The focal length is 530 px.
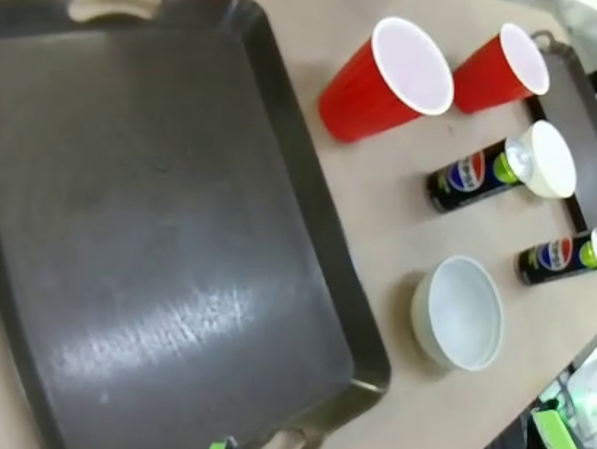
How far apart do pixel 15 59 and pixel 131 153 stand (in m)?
0.118

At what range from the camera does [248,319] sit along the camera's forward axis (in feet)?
1.354

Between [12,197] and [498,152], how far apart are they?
444 mm

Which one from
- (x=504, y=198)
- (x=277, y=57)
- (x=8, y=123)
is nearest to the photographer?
(x=8, y=123)

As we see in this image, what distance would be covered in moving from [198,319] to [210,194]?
100 millimetres

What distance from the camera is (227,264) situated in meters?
0.413

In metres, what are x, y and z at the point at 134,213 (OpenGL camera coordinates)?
(-0.121, 0.008, -0.378)

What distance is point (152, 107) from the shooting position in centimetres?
40.7

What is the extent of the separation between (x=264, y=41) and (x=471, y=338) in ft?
1.186

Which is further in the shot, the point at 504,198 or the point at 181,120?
the point at 504,198

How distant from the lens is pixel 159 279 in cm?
37.7

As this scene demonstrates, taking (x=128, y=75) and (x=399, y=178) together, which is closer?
(x=128, y=75)

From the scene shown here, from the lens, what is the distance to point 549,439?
0.102 metres

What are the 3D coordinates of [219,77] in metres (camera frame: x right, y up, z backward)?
(-0.072, 0.129, -0.453)

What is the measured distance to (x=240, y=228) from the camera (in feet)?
1.406

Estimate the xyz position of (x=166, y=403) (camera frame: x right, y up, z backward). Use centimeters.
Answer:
(-9.6, -12.6, -35.6)

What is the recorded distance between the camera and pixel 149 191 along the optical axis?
390 mm

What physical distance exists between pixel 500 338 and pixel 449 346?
5.7 cm

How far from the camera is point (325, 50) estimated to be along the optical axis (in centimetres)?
56.4

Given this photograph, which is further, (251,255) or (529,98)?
(529,98)

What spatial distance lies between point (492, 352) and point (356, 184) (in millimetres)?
222

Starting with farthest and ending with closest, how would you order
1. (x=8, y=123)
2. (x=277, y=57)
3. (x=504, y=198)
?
(x=504, y=198) → (x=277, y=57) → (x=8, y=123)

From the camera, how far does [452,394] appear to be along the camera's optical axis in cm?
51.7
